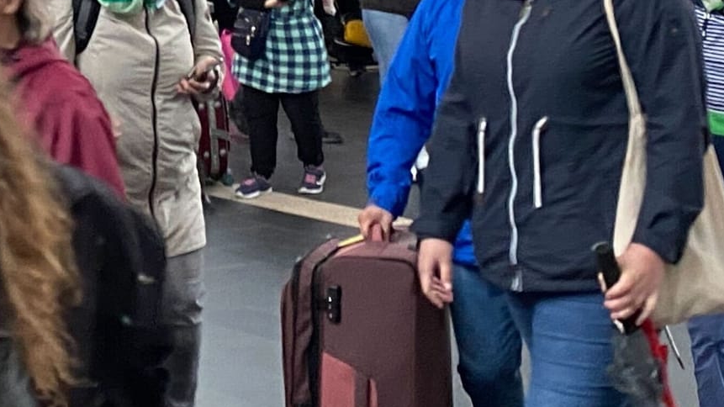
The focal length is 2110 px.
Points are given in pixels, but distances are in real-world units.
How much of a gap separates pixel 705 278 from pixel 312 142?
23.1 ft

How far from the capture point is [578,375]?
4.29 meters

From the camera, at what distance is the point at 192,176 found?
5898mm

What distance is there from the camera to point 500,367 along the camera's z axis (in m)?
4.96

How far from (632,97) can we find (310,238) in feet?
19.3

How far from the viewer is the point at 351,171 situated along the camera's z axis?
1207 centimetres

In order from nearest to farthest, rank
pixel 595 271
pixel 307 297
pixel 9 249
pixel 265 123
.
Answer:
pixel 9 249 → pixel 595 271 → pixel 307 297 → pixel 265 123

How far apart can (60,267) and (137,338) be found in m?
0.56

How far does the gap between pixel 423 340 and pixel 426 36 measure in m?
0.78

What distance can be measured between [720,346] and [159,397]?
8.58 feet

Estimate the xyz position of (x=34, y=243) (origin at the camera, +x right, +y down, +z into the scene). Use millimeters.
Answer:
(-442, 55, 2828)

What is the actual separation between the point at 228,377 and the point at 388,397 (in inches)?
89.1

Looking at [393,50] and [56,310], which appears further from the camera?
[393,50]

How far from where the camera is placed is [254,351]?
7819 mm

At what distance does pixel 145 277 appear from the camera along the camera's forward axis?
3403 mm

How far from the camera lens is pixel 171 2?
19.6 feet

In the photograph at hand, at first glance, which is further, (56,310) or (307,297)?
(307,297)

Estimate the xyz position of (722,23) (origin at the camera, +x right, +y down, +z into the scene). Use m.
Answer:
(1.01, -0.51, 6.01)

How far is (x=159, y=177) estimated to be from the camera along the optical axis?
5775 mm

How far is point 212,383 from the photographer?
7339mm

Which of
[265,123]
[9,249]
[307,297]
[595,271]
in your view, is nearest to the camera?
[9,249]

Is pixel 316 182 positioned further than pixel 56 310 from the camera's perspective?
Yes

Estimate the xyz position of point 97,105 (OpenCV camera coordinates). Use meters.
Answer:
(-0.57, -0.21, 4.54)
